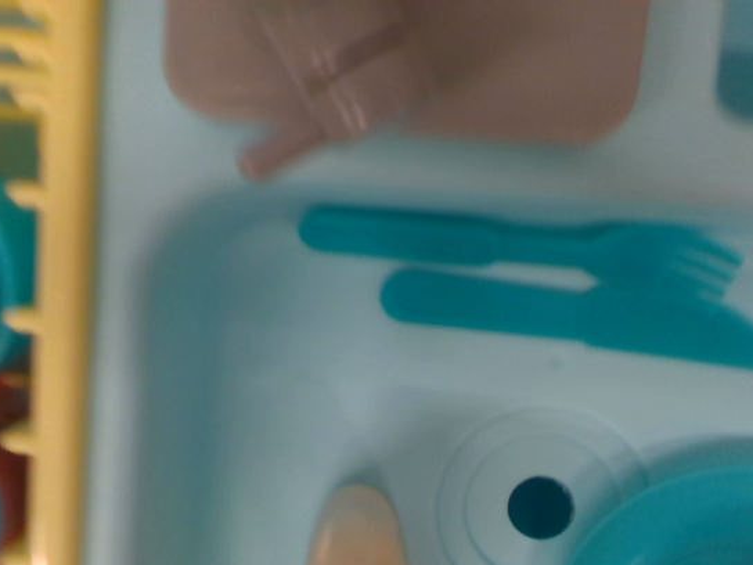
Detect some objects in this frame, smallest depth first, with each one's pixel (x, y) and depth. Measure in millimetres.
brown toy faucet: [355, 67]; 110 mm
teal plastic fork: [676, 262]; 213 mm

